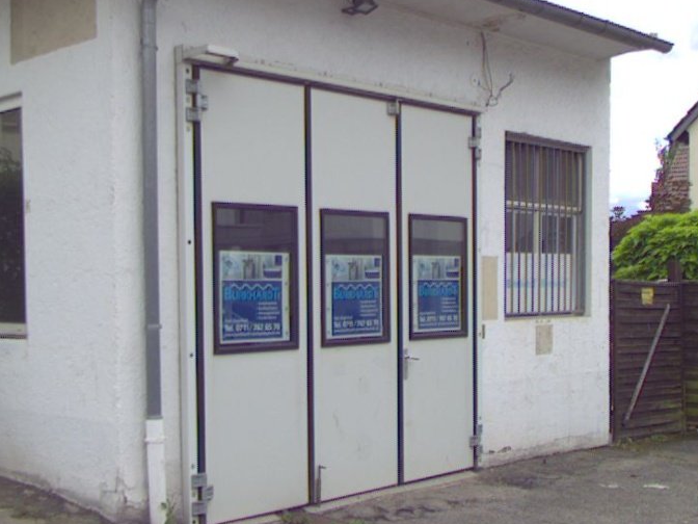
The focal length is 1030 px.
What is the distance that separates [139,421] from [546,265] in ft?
18.0

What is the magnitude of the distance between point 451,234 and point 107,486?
4.29m

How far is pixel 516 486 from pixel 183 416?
3.28 metres

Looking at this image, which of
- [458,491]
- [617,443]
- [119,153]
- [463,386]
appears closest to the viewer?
[119,153]

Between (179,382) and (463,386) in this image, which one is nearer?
(179,382)

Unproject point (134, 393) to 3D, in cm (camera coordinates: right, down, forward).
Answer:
(-147, 86, 691)

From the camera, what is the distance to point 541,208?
36.1ft

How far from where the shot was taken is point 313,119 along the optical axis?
8026mm

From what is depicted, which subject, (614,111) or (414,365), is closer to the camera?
(414,365)

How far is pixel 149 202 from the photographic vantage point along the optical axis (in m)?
6.96

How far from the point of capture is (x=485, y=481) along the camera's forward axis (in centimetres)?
906

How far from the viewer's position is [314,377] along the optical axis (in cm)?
808

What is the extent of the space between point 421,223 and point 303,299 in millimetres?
2912

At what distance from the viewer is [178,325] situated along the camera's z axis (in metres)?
7.22

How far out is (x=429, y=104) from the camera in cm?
920

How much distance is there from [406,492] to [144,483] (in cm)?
250

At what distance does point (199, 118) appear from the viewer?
23.8ft

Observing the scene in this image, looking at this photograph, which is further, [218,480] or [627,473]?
[627,473]

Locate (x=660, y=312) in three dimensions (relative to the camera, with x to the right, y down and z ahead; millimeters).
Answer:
(3713, 600, 12733)

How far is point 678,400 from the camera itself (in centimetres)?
1308

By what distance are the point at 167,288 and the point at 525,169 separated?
4.83 metres

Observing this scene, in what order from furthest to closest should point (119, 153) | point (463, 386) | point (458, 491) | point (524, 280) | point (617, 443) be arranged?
point (617, 443), point (524, 280), point (463, 386), point (458, 491), point (119, 153)

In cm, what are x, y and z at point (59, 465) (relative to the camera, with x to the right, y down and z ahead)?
(-213, 144, 737)
